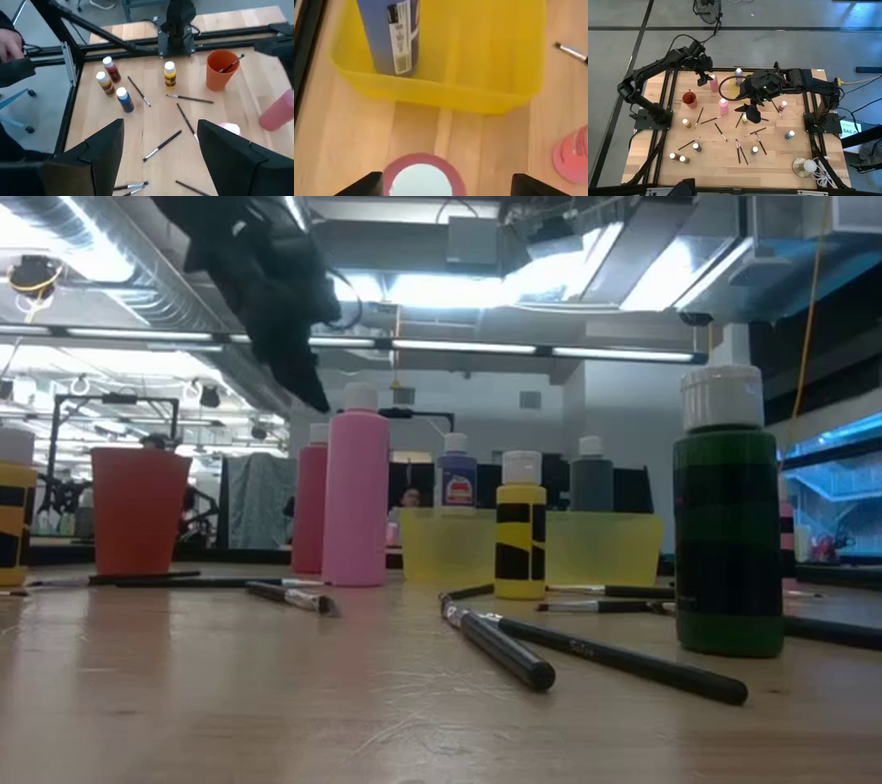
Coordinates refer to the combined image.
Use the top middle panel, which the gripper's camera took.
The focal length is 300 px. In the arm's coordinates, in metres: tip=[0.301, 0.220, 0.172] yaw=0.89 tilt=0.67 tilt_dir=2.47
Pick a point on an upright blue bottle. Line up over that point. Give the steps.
Upright blue bottle: at (389, 11)
Going straight down, the gripper lands at: (442, 192)
Gap right in the image ≈ -0.032 m
Gap up in the image ≈ 0.132 m
Image right, in the arm's axes = (cos(yaw), sin(yaw)) = (cos(0.89), sin(0.89)) = (0.629, 0.777)
Image up, in the arm's axes = (-sin(yaw), cos(yaw)) = (-0.777, 0.629)
Move = gap right * image right + gap up * image up = -0.032 * (0.629, 0.777) + 0.132 * (-0.777, 0.629) = (-0.123, 0.058) m
Target = tip + move = (0.301, 0.220) + (-0.123, 0.058) = (0.178, 0.278) m
Length of the move = sqrt((-0.123)^2 + 0.058^2) = 0.136 m
Lined up to begin with (within 0.02 m)? 0.136 >= 0.02, so no
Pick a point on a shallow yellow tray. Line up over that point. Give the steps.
Shallow yellow tray: at (490, 49)
Going straight down, the gripper lands at: (442, 192)
Gap right in the image ≈ 0.067 m
Gap up in the image ≈ 0.178 m
Image right, in the arm's axes = (cos(yaw), sin(yaw)) = (cos(0.89), sin(0.89)) = (0.629, 0.777)
Image up, in the arm's axes = (-sin(yaw), cos(yaw)) = (-0.777, 0.629)
Move = gap right * image right + gap up * image up = 0.067 * (0.629, 0.777) + 0.178 * (-0.777, 0.629) = (-0.096, 0.164) m
Target = tip + move = (0.301, 0.220) + (-0.096, 0.164) = (0.205, 0.384) m
Length of the move = sqrt((-0.096)^2 + 0.164^2) = 0.190 m
Lined up to begin with (within 0.02 m)? 0.190 >= 0.02, so no
